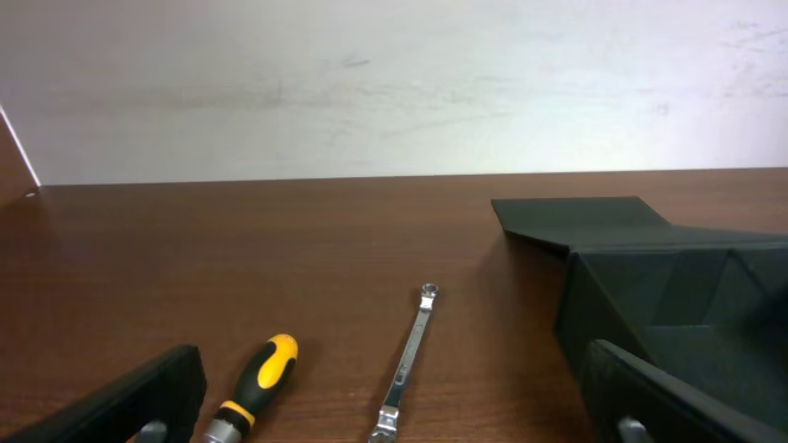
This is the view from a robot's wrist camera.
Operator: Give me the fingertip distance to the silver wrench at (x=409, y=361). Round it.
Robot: 22 centimeters.
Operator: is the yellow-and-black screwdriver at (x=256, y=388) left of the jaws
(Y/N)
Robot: Y.
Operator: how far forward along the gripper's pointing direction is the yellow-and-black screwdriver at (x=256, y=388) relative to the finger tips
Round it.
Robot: 12 centimeters.
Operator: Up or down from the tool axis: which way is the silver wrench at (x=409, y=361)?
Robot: Down.
